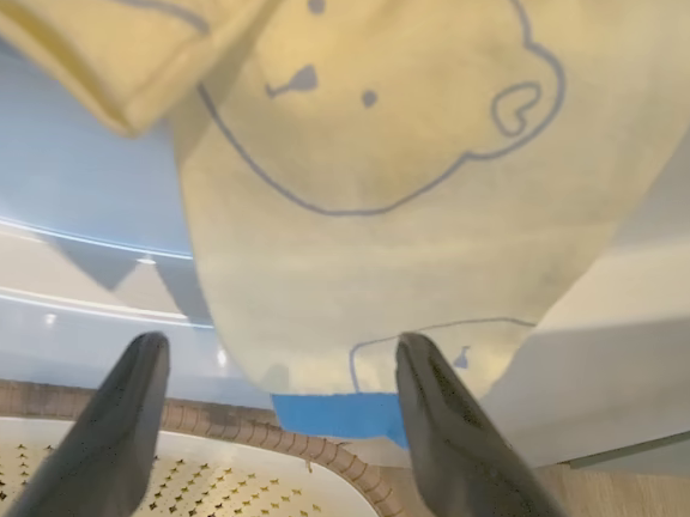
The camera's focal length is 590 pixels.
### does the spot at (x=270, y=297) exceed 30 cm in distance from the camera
Nope

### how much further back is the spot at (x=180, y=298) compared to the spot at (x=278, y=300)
4.1 cm

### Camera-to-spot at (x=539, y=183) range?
12.5 cm

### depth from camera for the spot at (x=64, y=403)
23.5 cm

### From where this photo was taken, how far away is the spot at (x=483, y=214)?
12.9 cm

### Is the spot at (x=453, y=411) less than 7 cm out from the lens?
Nope

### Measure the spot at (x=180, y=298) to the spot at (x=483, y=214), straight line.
9.8 cm

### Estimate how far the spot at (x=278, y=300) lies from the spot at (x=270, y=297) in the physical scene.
0.2 cm

